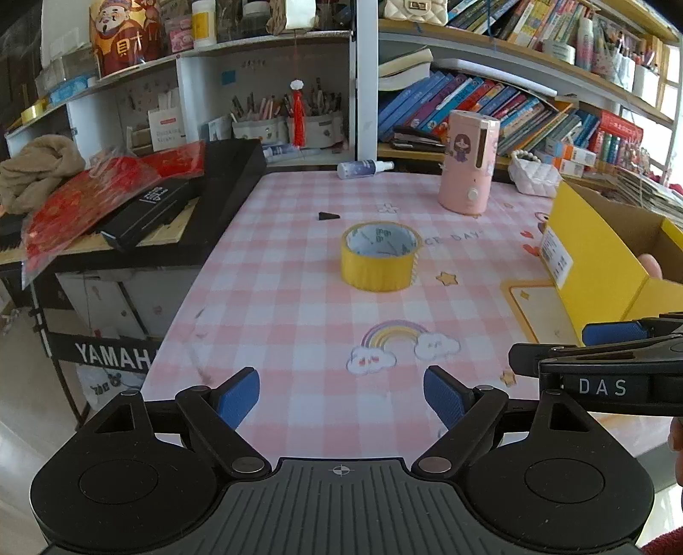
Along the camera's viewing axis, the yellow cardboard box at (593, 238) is 25.7 cm out.
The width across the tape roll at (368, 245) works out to 7.7 cm.
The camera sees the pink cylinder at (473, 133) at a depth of 39.4 cm.
